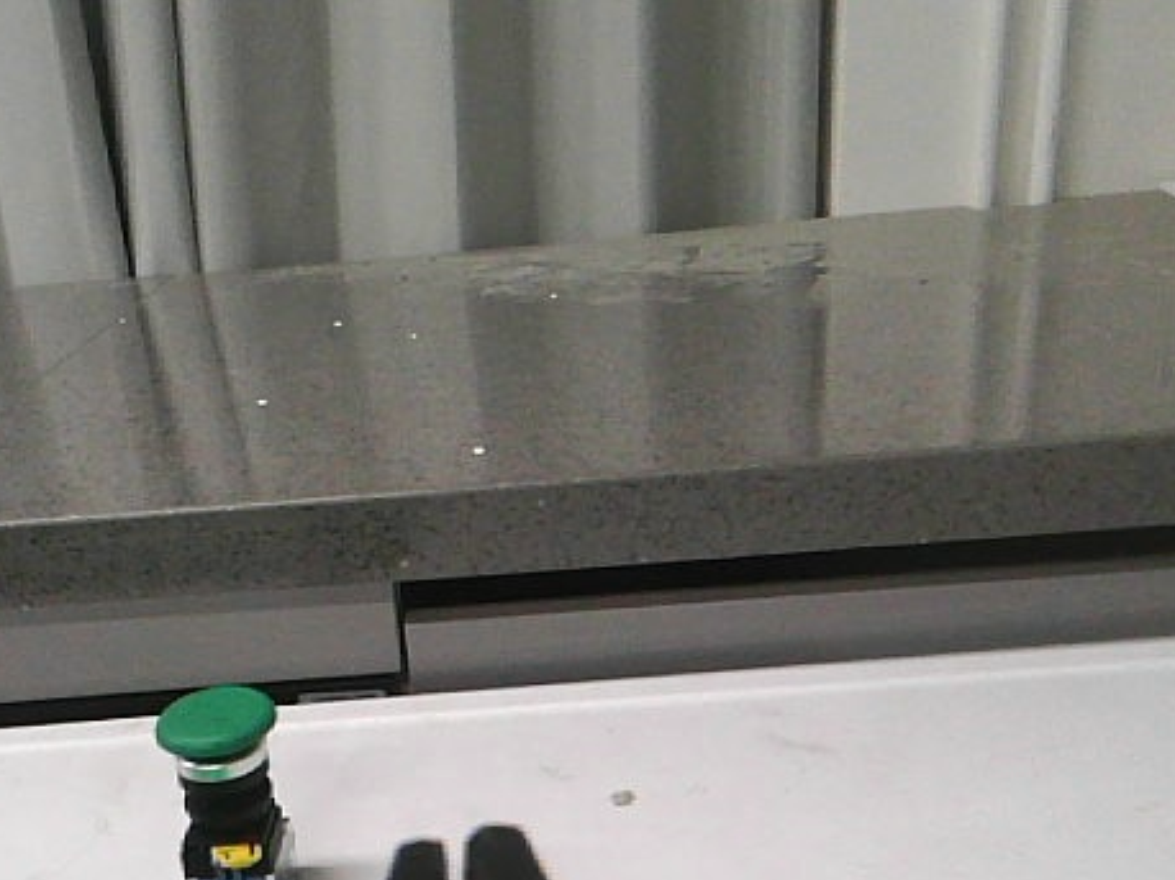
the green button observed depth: 16 inches
